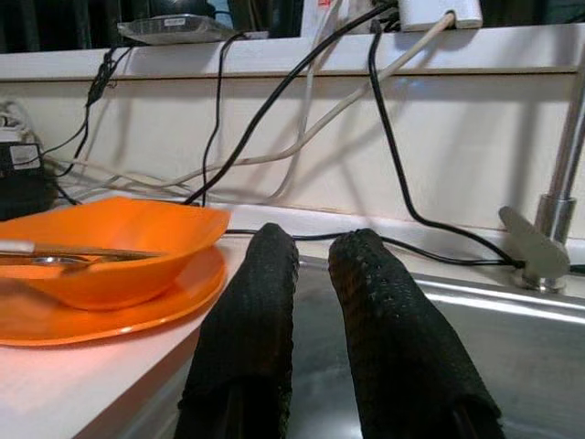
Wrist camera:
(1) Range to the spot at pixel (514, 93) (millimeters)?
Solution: 370 millimeters
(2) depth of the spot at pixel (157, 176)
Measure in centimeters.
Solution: 55.1 centimeters
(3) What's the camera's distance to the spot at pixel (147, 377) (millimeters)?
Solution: 228 millimeters
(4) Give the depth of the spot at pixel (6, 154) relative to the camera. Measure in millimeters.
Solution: 531 millimeters
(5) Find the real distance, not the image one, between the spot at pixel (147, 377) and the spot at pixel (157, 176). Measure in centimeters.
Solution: 37.7 centimeters
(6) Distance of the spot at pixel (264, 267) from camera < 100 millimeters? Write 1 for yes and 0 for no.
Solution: 1
